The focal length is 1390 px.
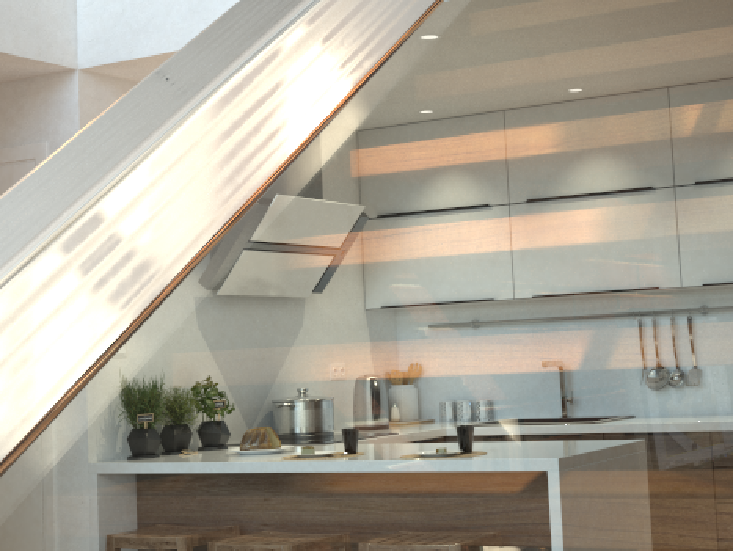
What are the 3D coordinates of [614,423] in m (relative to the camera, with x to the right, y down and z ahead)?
(0.08, 0.05, 0.44)

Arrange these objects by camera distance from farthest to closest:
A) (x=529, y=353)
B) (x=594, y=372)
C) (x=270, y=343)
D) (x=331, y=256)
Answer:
1. (x=594, y=372)
2. (x=529, y=353)
3. (x=331, y=256)
4. (x=270, y=343)

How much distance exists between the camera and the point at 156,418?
25 cm

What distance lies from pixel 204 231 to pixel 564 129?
0.19m

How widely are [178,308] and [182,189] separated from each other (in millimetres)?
23

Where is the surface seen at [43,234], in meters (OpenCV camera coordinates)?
(-0.05, -0.01, 0.22)

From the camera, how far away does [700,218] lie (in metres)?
0.53

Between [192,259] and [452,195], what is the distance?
4.6 inches

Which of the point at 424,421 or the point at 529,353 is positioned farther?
the point at 529,353

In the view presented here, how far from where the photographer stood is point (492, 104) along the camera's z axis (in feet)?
1.24

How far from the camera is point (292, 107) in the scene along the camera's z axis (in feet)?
0.93

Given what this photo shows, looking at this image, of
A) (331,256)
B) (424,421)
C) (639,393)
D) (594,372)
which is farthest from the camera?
(639,393)

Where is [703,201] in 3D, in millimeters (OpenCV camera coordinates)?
(131, -29, 533)

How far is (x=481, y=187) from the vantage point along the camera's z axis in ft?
1.21

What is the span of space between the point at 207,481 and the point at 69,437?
37 mm

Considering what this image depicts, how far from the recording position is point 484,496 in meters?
0.36

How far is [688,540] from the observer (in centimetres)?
49

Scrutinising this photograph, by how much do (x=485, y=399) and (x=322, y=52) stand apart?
0.11m

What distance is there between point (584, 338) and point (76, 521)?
22 centimetres

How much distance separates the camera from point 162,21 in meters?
5.37

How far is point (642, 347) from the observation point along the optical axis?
463mm

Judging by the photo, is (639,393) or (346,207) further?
(639,393)

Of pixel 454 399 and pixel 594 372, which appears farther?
pixel 594 372
